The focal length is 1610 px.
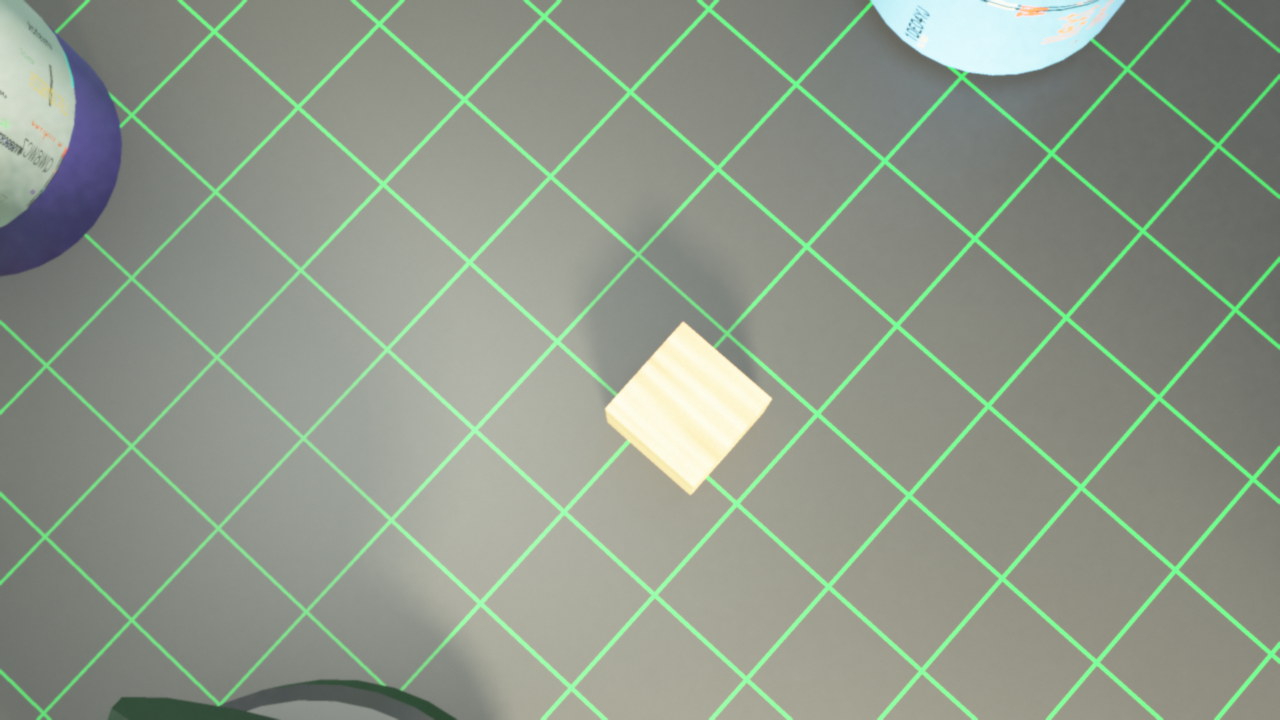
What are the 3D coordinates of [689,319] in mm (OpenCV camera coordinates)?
(14, -12, 469)

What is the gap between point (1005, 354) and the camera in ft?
1.532

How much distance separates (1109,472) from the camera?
1.515 ft

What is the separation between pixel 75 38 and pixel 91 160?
0.051 m

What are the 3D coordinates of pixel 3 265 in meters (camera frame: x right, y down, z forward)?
(-0.182, -0.027, 0.460)

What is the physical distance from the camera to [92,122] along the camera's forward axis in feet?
1.480

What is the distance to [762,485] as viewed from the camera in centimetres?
46.1

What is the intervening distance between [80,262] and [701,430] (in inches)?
7.52

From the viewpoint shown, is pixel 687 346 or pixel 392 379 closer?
pixel 687 346

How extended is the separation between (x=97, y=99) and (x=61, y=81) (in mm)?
31

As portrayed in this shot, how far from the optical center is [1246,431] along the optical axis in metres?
0.464

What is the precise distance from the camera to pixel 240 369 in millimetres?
467

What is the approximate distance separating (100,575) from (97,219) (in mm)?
104

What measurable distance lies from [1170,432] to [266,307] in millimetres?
265

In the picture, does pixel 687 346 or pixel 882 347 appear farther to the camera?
pixel 882 347

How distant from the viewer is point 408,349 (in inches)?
18.40

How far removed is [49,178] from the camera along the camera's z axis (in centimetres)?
43.3

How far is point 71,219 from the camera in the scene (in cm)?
45.9

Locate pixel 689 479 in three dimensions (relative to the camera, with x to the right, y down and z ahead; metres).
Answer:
(0.013, 0.032, 0.430)

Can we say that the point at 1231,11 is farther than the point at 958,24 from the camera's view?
Yes
